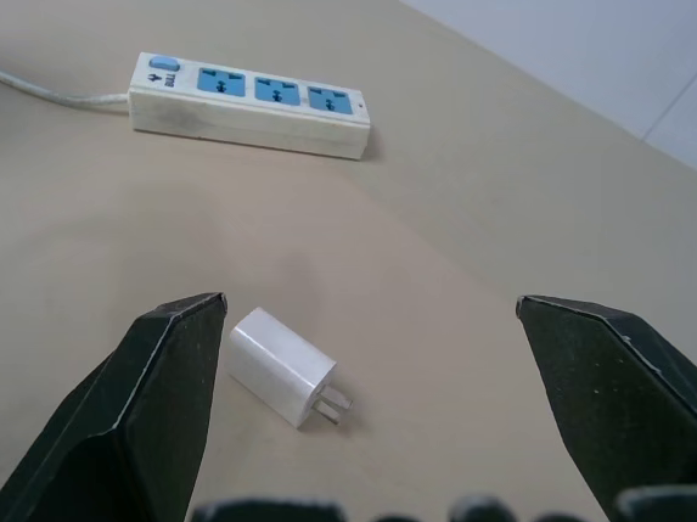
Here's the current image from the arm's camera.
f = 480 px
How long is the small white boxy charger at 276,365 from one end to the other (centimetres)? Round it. 7 centimetres
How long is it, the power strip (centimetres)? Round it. 17 centimetres
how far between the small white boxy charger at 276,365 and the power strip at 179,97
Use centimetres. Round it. 21 centimetres
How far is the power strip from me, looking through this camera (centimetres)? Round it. 33 centimetres
